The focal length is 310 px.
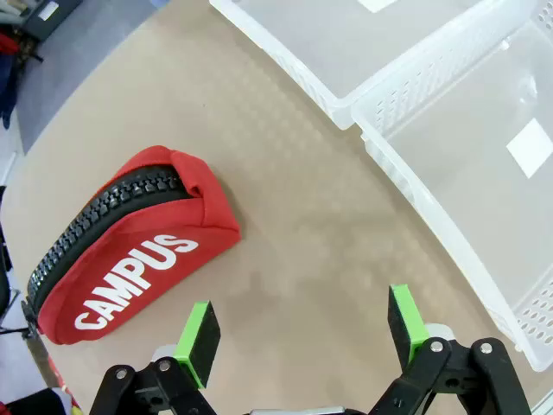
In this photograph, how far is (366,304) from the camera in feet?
0.761

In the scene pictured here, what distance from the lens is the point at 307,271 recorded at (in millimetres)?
245

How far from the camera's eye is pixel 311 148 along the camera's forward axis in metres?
0.254

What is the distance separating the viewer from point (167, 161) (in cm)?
19.8

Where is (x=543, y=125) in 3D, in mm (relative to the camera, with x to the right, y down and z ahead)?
(246, -80, 206)

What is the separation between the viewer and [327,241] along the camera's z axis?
0.244 meters

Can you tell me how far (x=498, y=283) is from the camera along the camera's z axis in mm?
206

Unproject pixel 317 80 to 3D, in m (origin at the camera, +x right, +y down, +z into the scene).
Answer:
(0.024, -0.082, 0.183)

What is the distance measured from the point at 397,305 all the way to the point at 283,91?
8.31 inches

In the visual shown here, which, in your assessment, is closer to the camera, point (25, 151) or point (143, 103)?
point (143, 103)

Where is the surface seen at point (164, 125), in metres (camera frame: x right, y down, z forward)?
(-0.111, -0.085, 0.286)

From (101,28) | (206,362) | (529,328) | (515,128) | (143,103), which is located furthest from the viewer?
(101,28)

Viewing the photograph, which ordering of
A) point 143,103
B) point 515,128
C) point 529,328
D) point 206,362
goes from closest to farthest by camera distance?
point 206,362, point 529,328, point 515,128, point 143,103

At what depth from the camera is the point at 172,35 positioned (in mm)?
299

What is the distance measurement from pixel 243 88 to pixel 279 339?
22.2cm

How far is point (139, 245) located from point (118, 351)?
155 millimetres

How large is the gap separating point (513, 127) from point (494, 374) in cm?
23.9

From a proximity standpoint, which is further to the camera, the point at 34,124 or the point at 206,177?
the point at 34,124

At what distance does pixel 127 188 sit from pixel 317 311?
16.7cm

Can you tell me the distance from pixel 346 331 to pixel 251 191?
13.8cm

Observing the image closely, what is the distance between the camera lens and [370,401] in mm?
222

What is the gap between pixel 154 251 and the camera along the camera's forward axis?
0.221 m

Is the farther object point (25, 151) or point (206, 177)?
point (25, 151)
